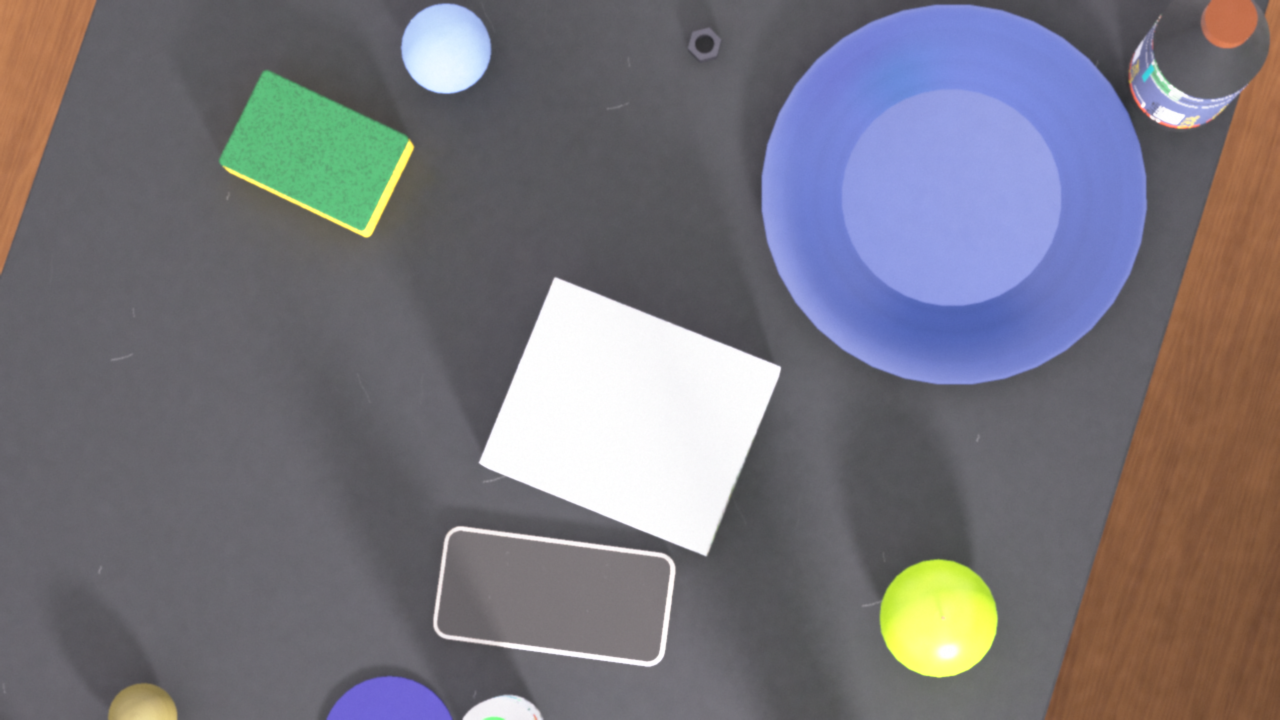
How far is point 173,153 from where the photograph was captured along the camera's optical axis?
173.6 cm

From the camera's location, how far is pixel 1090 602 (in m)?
2.471

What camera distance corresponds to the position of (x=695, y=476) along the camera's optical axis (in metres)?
1.639

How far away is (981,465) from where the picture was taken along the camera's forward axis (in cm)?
170.0

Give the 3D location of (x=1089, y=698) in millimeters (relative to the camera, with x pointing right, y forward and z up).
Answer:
(415, 2463, -312)

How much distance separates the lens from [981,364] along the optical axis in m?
1.688

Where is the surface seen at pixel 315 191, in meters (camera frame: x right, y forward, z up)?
(-0.206, 1.699, 0.107)

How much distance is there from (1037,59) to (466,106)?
36.9 centimetres

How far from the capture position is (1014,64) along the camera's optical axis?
1711mm

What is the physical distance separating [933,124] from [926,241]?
0.249 feet

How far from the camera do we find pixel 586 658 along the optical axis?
5.568 feet

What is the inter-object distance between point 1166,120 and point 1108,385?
17.2 centimetres

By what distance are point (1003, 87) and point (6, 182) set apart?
117.7 cm

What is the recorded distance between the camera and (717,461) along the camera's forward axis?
1.640 metres
